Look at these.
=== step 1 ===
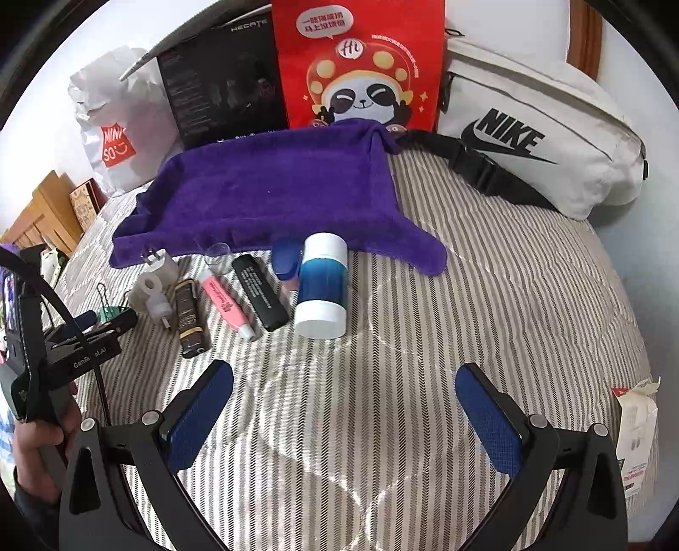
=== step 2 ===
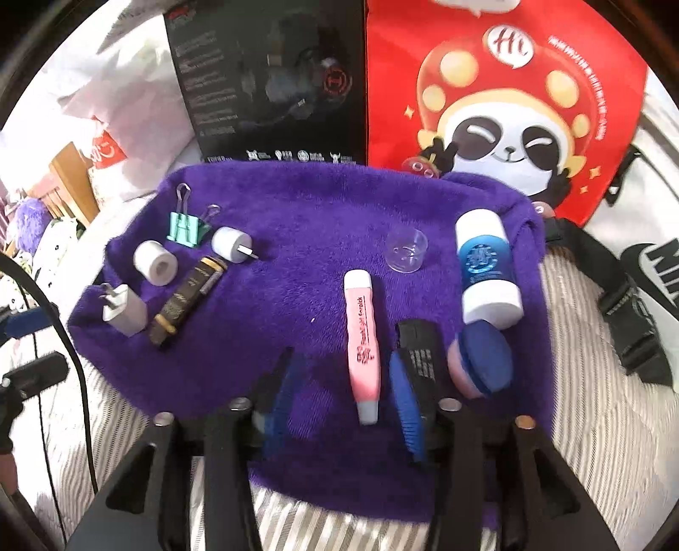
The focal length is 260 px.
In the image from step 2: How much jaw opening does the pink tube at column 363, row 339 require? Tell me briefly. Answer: About 0.6 in.
